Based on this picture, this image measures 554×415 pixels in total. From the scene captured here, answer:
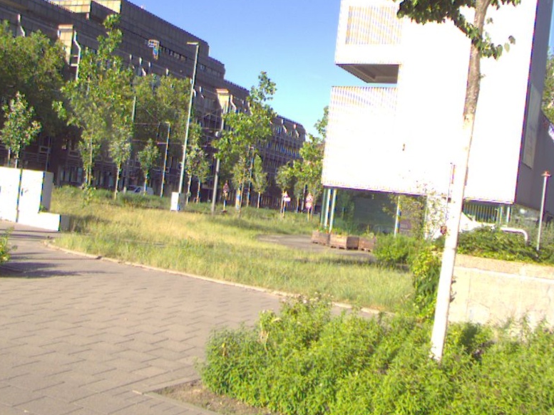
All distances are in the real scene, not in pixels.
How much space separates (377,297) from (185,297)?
286cm

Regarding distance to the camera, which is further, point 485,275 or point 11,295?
point 485,275

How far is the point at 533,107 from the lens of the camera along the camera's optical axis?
33075 millimetres

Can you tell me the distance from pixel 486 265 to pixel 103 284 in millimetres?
4876

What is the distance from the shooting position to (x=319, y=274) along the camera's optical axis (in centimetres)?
1332

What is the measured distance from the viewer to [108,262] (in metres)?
11.6

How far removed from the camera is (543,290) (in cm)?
853

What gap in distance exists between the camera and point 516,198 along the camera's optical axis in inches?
1258

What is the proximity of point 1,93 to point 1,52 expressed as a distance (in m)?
5.43

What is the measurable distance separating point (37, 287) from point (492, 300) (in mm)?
5556

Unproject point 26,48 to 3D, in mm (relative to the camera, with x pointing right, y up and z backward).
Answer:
(-28041, 17206, -78069)

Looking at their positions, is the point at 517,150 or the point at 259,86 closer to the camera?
the point at 517,150

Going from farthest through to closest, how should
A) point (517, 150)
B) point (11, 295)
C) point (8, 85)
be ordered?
point (8, 85), point (517, 150), point (11, 295)

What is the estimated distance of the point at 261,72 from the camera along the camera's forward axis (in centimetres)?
3800

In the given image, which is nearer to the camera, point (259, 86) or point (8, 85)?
point (259, 86)

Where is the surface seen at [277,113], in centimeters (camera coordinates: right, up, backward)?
(-1, 491, -3822)

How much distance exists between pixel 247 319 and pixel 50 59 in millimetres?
75999

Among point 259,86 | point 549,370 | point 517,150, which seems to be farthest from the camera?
point 259,86

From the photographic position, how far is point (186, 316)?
757cm

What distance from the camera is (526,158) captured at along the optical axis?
3289 centimetres

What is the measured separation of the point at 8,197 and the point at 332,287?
11.6 metres

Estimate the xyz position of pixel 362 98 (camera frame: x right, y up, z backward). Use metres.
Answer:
(4.22, 5.23, -35.32)

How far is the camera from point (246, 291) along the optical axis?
1021 cm
